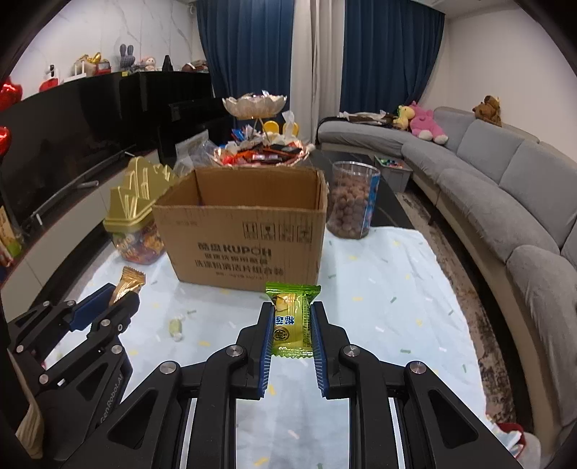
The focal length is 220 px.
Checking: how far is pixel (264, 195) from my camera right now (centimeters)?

About 38.7 centimeters

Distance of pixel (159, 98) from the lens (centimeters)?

About 137.1 centimeters

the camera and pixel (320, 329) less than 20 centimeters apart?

Yep

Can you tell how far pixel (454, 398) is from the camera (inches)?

About 1.7 inches

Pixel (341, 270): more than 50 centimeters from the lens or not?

Nope

